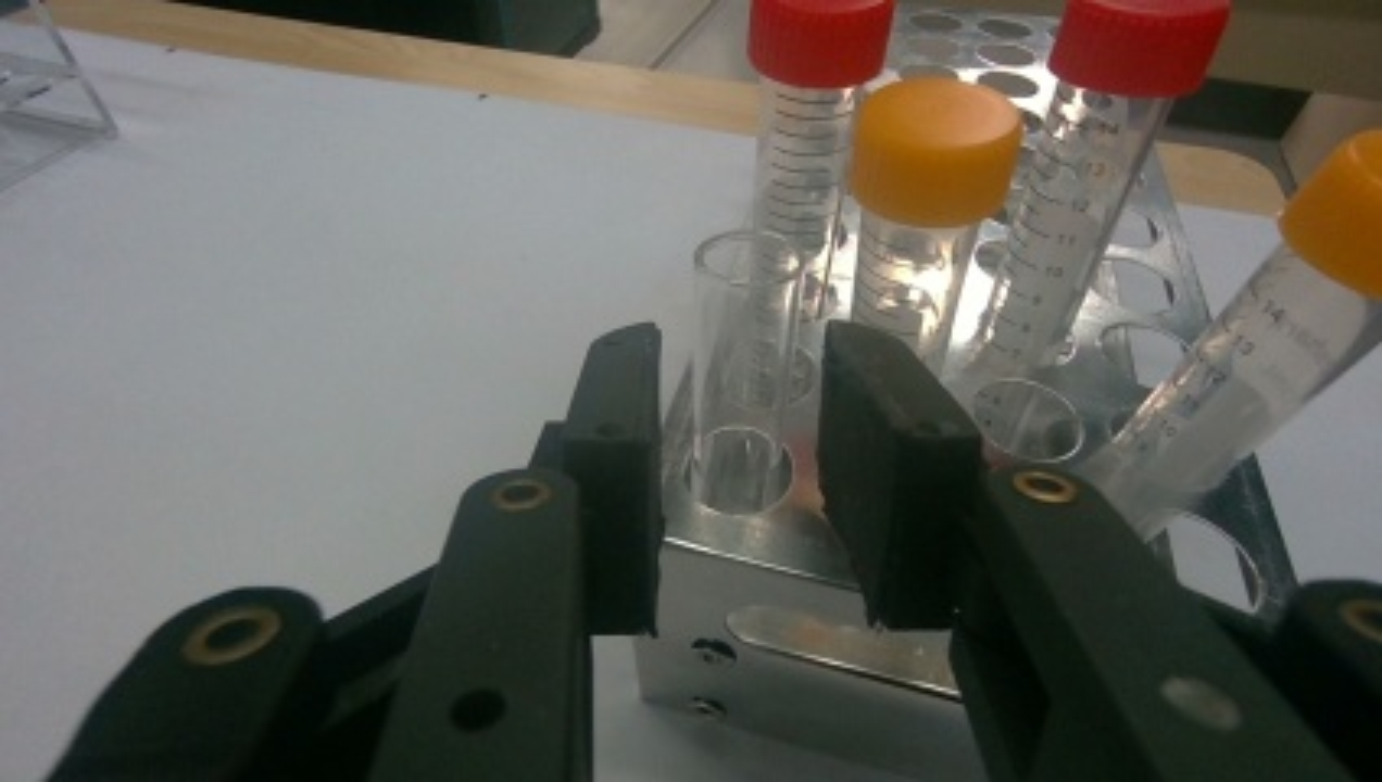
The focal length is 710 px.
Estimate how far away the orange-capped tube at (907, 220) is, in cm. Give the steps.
True size ~ 3.3 cm
Edges: (868, 323), (960, 83)
Size in the image = sqrt((960 - 868)**2 + (323 - 83)**2) = 257 px
Distance = focal length * true size / size in the image = 710 * 3.3 / 257 = 9.1 cm
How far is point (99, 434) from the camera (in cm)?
21.5
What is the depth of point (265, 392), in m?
0.228
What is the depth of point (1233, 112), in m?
1.770
